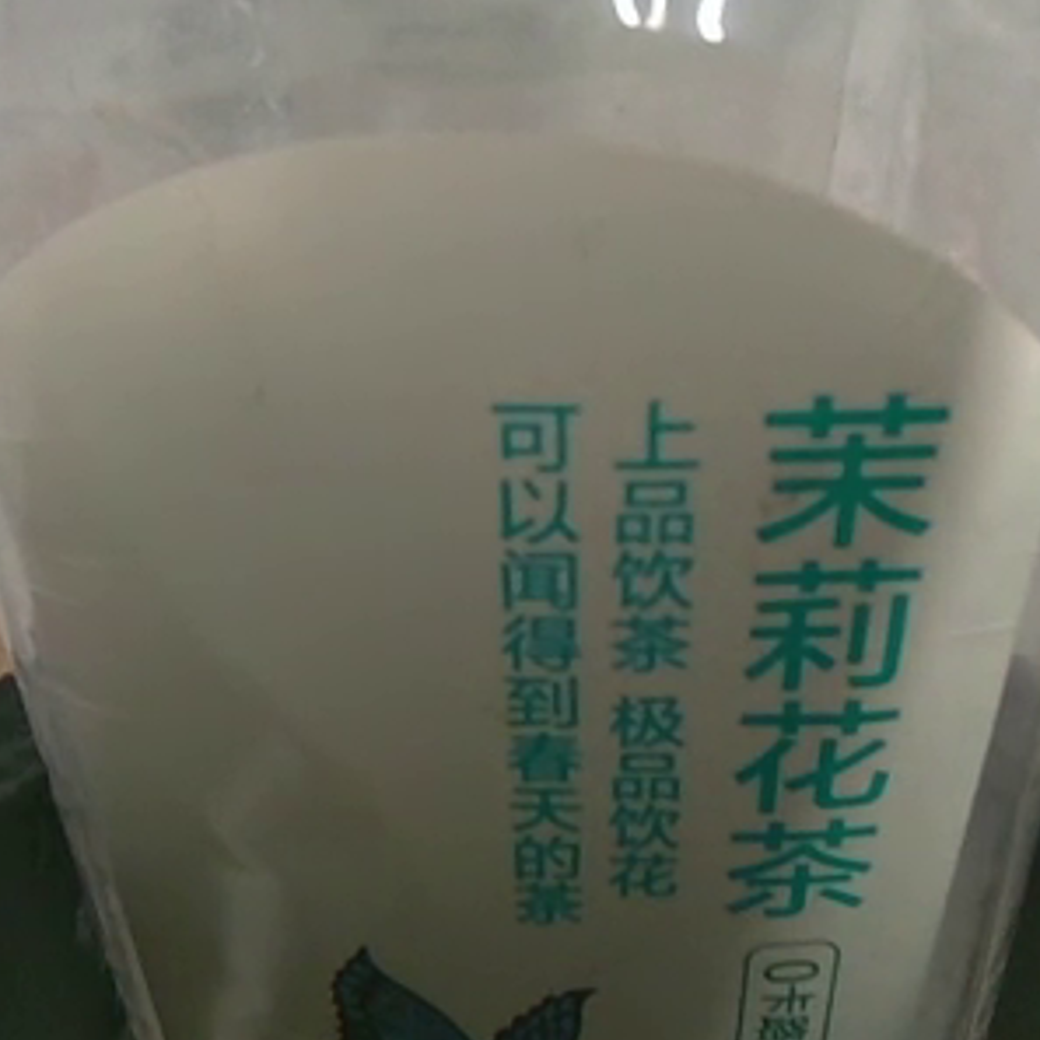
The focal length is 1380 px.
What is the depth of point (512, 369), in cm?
5.6
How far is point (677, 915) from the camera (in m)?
0.070
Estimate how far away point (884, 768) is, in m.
0.066
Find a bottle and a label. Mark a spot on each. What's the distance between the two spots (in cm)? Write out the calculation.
Bottle: pixel (674, 691), depth ≈ 6.3 cm
Label: pixel (527, 530), depth ≈ 5.9 cm
Gap in the image plane ≈ 1.0 cm
Depth gap = 6.3 - 5.9 = 0.4 cm
Total distance = √(gap in the image plane² + depth gap²) = √(1.0² + 0.4²) = 1.1 cm
